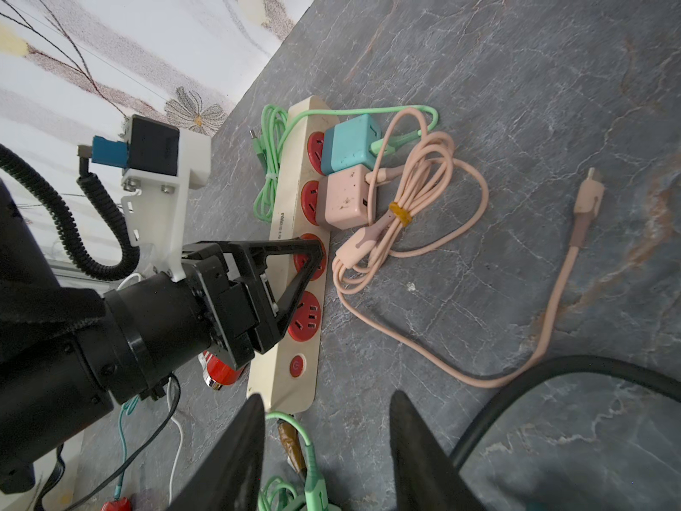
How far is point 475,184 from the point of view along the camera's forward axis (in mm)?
189

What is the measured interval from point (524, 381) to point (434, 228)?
94 mm

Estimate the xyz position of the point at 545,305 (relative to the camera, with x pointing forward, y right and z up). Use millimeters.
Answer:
(154, 103, -23)

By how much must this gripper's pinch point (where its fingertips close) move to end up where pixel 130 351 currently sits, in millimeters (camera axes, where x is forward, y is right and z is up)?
(43, -101, 3)

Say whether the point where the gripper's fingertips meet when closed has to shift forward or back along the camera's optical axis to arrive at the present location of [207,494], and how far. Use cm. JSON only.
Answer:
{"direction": "back", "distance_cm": 3.8}

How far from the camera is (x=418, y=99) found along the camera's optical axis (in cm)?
23.1

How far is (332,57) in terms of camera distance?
0.318 meters

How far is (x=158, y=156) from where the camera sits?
14.6 cm

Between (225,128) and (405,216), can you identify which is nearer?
(405,216)

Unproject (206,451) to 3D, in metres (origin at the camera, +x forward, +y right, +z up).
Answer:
(0.308, -0.147, -0.198)

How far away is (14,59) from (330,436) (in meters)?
0.621

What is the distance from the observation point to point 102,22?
0.364 meters

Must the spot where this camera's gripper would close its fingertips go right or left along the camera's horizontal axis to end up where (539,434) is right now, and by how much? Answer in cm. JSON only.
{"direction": "right", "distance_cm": 9.9}

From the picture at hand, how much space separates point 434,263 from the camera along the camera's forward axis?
0.639 ft

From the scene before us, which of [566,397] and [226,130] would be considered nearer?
[566,397]

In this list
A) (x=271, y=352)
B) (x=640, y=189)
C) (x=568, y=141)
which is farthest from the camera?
(x=271, y=352)

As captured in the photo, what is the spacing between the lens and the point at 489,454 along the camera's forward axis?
155mm

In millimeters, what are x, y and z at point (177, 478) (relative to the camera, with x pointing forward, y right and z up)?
(332, -193, -245)

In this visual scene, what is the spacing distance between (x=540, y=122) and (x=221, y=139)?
0.453 meters

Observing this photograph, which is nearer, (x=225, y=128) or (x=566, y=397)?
(x=566, y=397)

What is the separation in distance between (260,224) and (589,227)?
288 mm

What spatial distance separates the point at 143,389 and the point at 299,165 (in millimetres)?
165

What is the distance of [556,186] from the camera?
0.161 metres

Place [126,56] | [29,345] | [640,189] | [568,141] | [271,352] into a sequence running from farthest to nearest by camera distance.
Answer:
[126,56] → [271,352] → [568,141] → [640,189] → [29,345]

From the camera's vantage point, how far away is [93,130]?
0.478 m

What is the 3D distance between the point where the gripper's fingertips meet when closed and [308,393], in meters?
0.141

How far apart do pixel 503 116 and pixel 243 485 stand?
8.59 inches
